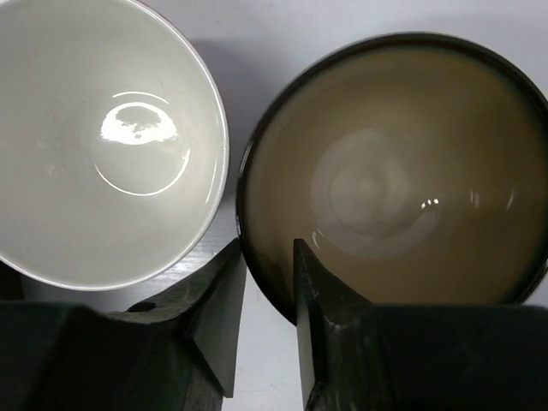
Which is nearer to us in this shot, pixel (31, 14) or pixel (203, 253)? -> Pixel (31, 14).
Find the real distance, not the image one, between pixel (203, 253) and pixel (497, 117). In inches, please. Roughly is fine. -> 6 inches.
Say the depth of pixel (497, 117). In inches, please. Roughly is fine. -> 5 inches.
Which object has the greater depth, pixel (392, 281) or pixel (255, 116)? -> Pixel (255, 116).
how about pixel (360, 265), is it farther than 4 inches from the camera
Write 1 for yes and 0 for no. -> 1
Can you tell how far pixel (85, 219) is from the camera in inches? Roughly is fine. -> 6 inches.
I'm wondering how far pixel (360, 265) is from pixel (85, 219). In inches, please. Roughly is fine. -> 5 inches.
